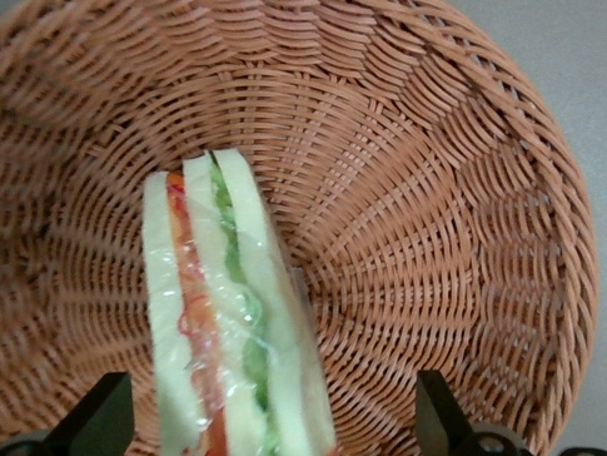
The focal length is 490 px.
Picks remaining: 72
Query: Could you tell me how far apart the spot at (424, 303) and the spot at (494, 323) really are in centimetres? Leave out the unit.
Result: 3.5
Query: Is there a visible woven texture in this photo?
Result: Yes, a woven texture is clearly visible.
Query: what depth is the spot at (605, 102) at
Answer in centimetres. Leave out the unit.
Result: 22.3
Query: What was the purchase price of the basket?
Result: The purchase price of the basket cannot be determined from the photo.
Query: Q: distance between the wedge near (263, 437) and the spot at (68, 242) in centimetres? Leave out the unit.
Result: 14.3
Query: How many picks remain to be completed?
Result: 72 picks
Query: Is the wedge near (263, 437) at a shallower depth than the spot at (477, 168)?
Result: Yep.
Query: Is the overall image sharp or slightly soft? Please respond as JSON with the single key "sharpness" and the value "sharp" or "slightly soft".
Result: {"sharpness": "slightly soft"}
